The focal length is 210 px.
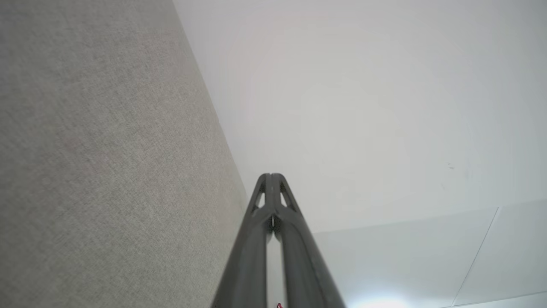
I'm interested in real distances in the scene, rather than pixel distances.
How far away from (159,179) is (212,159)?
0.130 meters

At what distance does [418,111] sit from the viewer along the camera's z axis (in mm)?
520

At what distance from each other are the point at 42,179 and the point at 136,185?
0.229 ft

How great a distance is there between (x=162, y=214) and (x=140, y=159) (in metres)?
0.059

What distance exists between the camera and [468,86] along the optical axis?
47.1 cm

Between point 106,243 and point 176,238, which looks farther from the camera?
point 176,238

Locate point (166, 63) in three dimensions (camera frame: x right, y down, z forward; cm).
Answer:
(-13.8, -10.9, 27.2)

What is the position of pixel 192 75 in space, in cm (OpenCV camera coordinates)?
(-13.1, -11.7, 34.3)

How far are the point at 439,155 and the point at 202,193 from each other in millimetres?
623

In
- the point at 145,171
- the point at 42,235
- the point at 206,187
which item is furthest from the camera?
the point at 206,187

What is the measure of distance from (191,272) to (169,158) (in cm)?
13.3

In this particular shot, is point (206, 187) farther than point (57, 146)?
Yes

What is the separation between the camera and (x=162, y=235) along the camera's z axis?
0.676ft

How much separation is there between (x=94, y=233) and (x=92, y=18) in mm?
178

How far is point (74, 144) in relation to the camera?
14.3 cm

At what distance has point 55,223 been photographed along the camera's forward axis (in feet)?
0.409

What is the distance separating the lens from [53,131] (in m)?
0.131

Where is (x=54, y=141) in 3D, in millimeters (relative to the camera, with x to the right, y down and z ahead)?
(-142, -3, 131)

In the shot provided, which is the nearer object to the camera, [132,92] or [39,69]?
[39,69]

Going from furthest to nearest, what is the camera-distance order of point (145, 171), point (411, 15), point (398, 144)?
point (398, 144) → point (411, 15) → point (145, 171)

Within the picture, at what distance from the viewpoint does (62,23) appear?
0.480 ft

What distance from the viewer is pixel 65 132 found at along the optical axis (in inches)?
5.45

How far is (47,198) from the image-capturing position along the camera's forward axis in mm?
123
